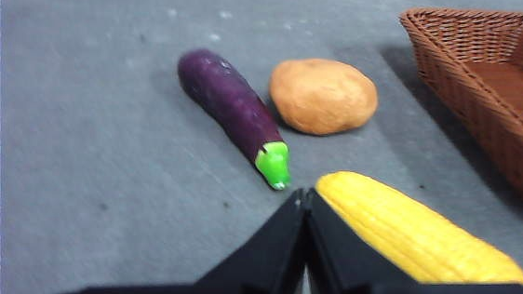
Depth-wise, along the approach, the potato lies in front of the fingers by 20 cm.
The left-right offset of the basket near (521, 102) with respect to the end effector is 23 cm to the right.
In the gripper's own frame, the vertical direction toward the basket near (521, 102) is down.
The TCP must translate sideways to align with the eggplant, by 5 cm to the left.
